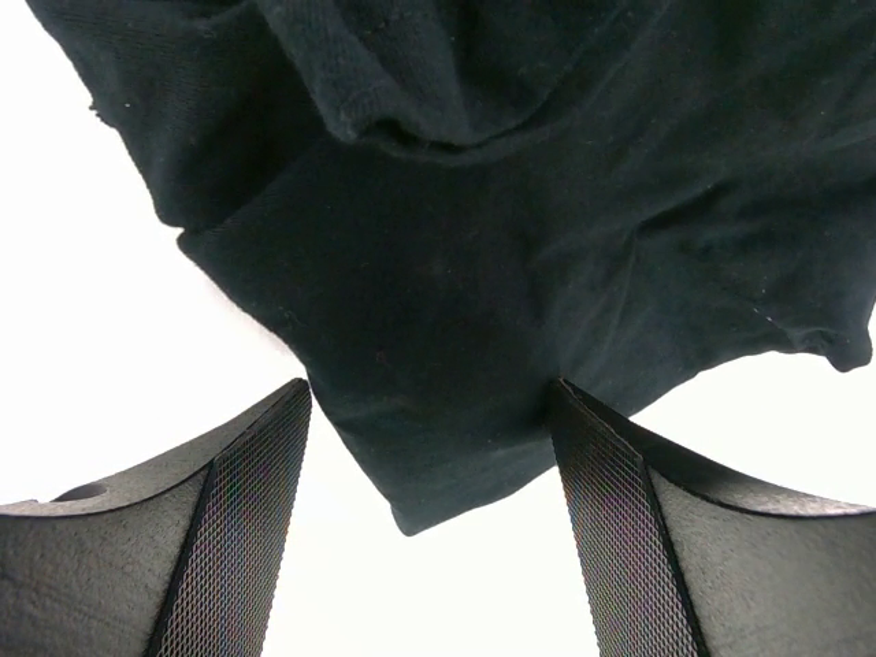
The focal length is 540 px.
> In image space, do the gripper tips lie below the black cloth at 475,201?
yes
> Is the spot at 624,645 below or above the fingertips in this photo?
below
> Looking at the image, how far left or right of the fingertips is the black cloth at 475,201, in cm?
1 to the right
